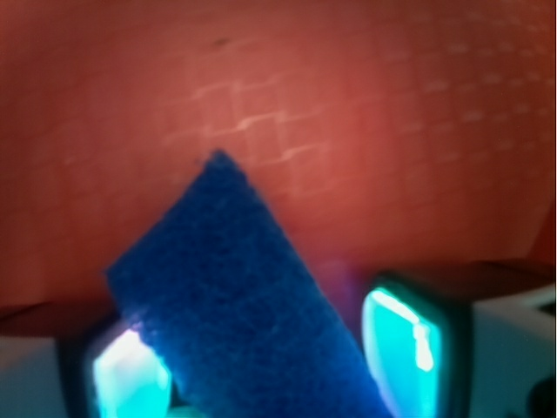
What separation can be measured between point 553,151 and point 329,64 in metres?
0.077

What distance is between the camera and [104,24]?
74 mm

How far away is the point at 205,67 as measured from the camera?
76 mm

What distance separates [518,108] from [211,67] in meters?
0.092

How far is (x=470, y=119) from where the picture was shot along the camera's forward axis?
7.9 cm

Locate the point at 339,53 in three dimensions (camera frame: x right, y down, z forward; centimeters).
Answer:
(2.1, -4.4, 7.7)

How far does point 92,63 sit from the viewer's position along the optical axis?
0.245 feet

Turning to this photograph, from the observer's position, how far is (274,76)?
7.6 cm

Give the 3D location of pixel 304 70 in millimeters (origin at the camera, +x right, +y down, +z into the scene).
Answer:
(11, -39, 77)

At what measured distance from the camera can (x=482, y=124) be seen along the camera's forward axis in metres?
0.079

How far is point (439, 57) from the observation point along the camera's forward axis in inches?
3.08

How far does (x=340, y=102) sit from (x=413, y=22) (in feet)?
0.111

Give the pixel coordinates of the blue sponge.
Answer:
(235, 306)

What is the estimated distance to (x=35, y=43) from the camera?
7.3cm
